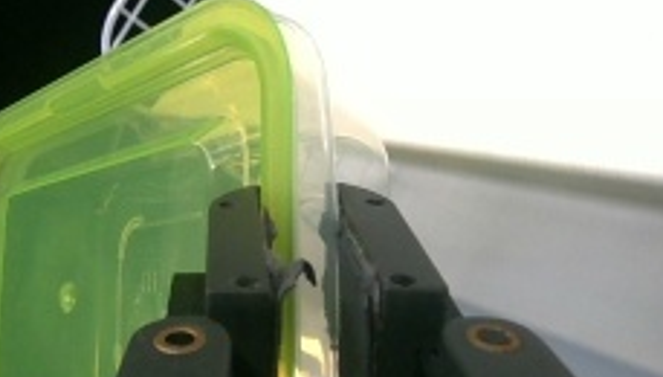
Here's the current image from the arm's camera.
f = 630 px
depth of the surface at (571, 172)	382 mm.
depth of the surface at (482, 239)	400 mm.
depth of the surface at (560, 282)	352 mm.
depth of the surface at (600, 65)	409 mm.
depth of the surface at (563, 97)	415 mm.
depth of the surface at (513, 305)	363 mm.
